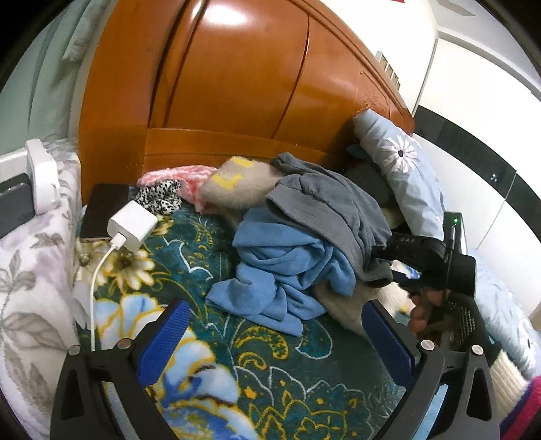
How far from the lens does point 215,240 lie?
0.287 meters

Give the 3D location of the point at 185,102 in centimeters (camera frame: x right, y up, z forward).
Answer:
(-15.5, 23.9, 28.5)

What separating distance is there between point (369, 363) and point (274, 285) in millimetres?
161

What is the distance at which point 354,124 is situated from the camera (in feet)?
1.811

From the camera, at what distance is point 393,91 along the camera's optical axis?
70.1cm

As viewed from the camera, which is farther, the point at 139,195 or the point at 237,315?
the point at 139,195

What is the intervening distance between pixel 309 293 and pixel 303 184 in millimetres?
141

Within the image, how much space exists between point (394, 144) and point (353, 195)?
1.032 ft

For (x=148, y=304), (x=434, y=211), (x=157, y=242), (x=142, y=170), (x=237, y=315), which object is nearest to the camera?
(x=148, y=304)

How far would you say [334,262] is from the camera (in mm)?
234

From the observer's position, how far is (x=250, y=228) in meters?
0.248

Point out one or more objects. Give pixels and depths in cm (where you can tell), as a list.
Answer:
- light blue fleece (280, 267): 23.3 cm
- wooden headboard (236, 84): 31.4 cm
- flowered grey quilt (30, 270)
- grey garment (324, 210): 24.5 cm
- light blue daisy pillow (405, 176): 47.8 cm
- dark phone (101, 210): 22.5 cm

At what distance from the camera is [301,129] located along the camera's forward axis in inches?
19.54

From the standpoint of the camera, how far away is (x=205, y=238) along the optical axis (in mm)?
283

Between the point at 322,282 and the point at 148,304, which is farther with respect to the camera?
the point at 322,282

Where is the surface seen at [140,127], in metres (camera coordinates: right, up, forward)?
(-0.226, 0.189, 0.261)

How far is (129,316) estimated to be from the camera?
0.151 m

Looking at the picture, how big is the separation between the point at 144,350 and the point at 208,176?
0.297 meters
